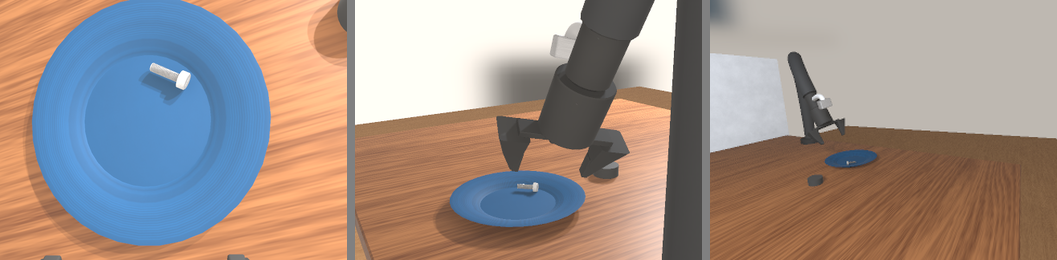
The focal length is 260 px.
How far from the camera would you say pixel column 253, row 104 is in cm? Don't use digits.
fifteen centimetres
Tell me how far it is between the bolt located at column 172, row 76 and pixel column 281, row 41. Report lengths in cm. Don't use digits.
seven centimetres
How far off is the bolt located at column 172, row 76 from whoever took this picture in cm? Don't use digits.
sixteen centimetres
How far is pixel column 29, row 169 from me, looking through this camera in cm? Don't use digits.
twenty centimetres
